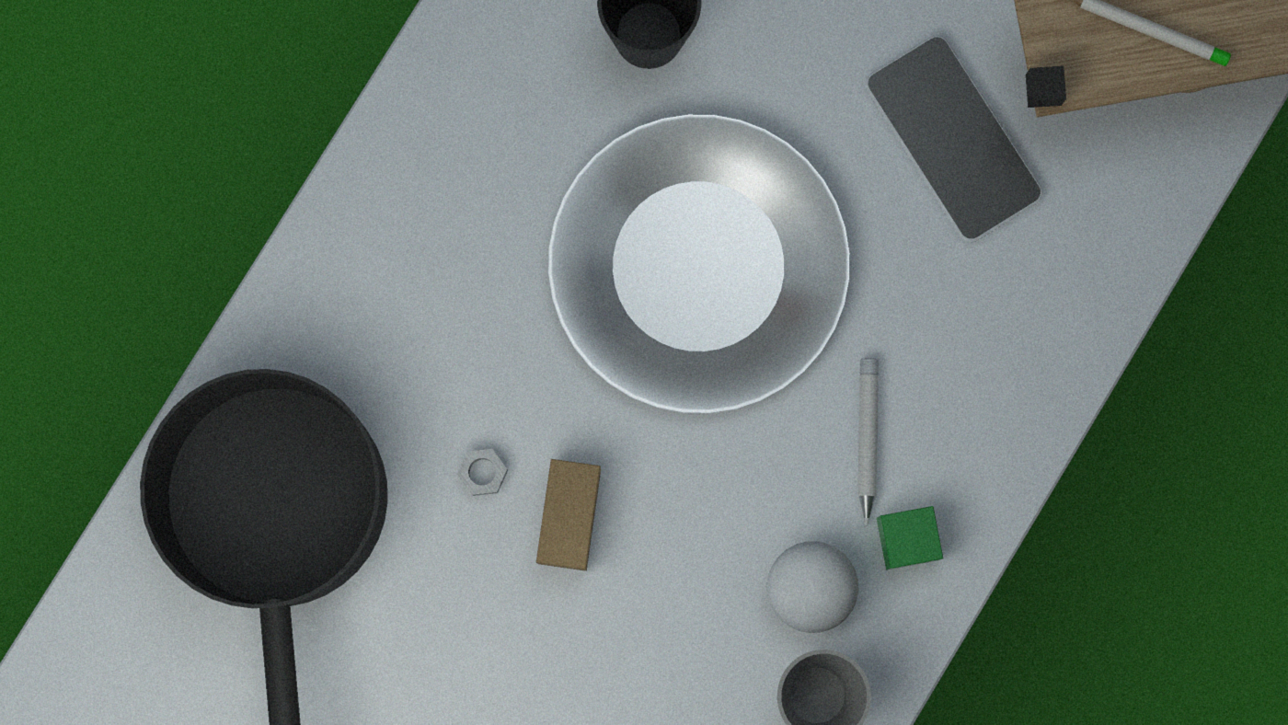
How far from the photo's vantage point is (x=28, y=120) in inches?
110.82

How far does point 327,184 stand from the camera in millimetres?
2115

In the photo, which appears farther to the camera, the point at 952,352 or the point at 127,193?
the point at 127,193

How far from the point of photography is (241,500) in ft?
6.84

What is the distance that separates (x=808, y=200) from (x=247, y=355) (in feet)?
1.42

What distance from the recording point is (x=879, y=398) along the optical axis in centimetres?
209.9

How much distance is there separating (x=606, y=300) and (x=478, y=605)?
0.24m

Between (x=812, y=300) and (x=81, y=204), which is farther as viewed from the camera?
(x=81, y=204)

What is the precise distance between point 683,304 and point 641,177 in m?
0.10

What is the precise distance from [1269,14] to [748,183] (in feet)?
1.30

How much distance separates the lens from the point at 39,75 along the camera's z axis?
282.0 centimetres

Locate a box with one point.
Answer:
(569, 514)

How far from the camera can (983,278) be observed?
2.11 meters

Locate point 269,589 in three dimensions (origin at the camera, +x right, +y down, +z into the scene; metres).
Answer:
(-0.276, 0.167, 2.079)

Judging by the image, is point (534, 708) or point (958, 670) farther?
point (958, 670)

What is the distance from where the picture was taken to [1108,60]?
2021 mm

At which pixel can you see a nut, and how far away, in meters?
(469,463), 2.076 meters

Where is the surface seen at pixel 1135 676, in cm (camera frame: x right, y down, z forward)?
(48.1, 30.8, 276.0)

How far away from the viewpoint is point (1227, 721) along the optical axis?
275.6cm
